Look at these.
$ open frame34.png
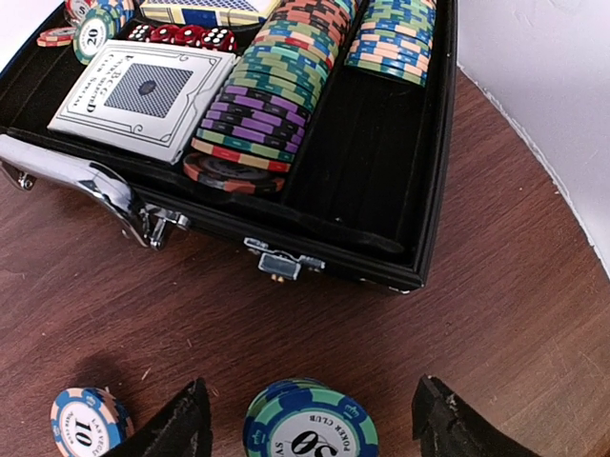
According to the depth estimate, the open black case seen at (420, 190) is 114 mm from the camera.
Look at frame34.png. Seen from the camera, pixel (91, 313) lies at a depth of 124 mm.
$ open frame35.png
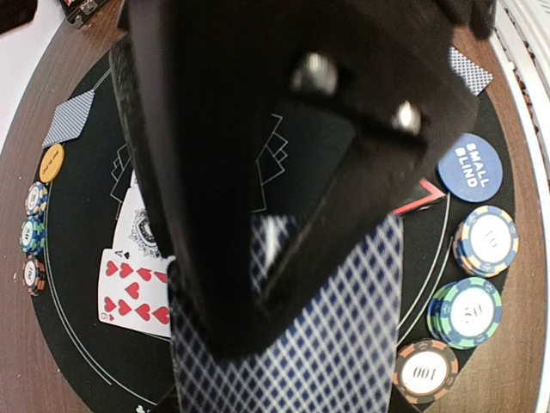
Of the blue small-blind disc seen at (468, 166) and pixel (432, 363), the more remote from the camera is the blue small-blind disc seen at (468, 166).
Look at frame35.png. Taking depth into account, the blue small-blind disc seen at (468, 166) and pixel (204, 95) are 184 mm apart.
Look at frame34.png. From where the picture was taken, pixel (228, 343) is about 121 mm away.
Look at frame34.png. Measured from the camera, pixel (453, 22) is 139 mm away.
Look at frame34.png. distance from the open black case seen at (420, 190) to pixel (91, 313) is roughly 153 mm
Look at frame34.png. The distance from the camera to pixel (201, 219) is 103 mm.
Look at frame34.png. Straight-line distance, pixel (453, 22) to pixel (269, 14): 102 mm.
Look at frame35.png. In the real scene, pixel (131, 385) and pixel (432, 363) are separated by 214 mm, point to point.
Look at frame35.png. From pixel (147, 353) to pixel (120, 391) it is 51 mm.
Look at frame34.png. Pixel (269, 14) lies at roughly 153 mm from the camera.
